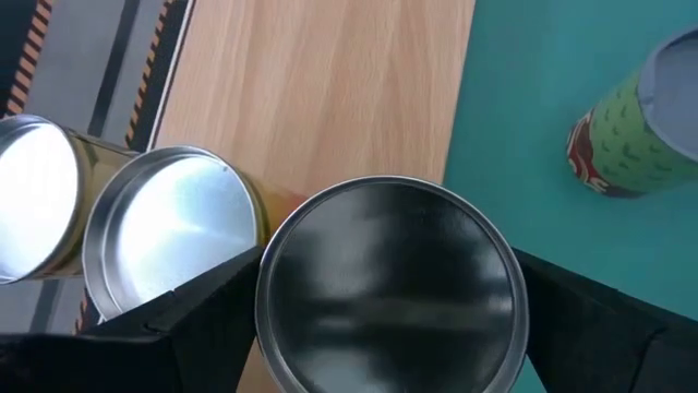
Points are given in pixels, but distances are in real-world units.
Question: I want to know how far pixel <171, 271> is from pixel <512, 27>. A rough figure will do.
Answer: 26 cm

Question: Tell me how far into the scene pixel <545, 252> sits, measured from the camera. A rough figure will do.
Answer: 22 cm

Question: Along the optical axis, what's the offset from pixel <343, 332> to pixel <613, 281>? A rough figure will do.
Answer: 12 cm

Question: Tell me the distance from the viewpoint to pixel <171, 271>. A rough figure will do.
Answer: 12 cm

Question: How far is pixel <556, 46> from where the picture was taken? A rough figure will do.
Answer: 24 cm

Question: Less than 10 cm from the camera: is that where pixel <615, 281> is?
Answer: no

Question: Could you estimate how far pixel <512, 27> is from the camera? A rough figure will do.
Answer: 25 cm

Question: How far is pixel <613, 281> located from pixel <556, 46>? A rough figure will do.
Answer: 16 cm

